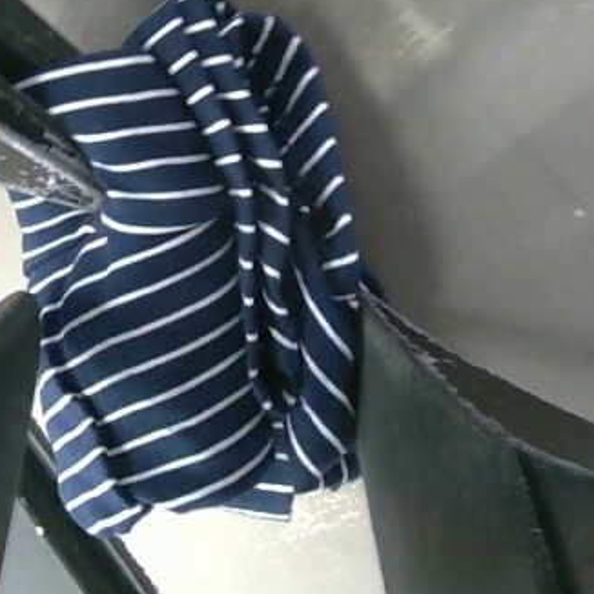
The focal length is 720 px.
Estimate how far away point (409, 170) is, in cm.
13.6
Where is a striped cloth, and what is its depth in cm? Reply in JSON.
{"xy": [199, 301], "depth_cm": 13.5}
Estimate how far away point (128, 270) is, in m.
0.137
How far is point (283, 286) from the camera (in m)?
0.133
